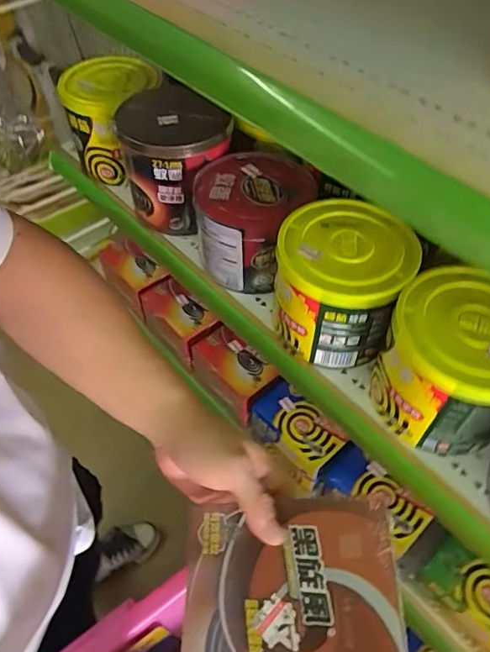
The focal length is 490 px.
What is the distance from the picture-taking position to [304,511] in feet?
1.10

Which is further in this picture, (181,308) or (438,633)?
(181,308)

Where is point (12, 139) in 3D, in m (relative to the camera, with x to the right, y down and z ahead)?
(-0.474, -0.379, 1.010)

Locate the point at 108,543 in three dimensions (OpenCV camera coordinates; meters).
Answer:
(-0.329, 0.525, 1.173)

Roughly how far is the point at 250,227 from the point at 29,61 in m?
1.23

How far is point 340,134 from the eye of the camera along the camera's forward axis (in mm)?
299

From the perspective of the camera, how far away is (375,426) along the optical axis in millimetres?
476

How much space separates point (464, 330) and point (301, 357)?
17.0 centimetres

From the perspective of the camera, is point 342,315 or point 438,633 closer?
point 342,315

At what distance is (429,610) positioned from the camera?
64.1cm

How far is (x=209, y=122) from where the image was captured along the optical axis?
57.5 centimetres

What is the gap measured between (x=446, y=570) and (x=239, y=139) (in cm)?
59.8

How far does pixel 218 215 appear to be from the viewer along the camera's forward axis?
1.696 feet

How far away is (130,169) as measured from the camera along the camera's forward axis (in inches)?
23.54

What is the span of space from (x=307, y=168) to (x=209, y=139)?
0.383 ft

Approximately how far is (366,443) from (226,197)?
30.2 cm

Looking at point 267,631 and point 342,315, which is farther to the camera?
point 342,315

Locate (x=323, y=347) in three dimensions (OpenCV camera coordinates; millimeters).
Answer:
(79, 22, 490)

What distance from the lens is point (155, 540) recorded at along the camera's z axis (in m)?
1.19

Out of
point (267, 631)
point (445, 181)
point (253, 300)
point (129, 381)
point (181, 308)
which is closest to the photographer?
point (445, 181)

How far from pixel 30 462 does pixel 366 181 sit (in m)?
0.30

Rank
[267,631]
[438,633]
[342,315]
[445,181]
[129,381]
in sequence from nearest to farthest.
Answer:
[445,181] → [267,631] → [129,381] → [342,315] → [438,633]

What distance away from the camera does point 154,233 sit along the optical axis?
634mm
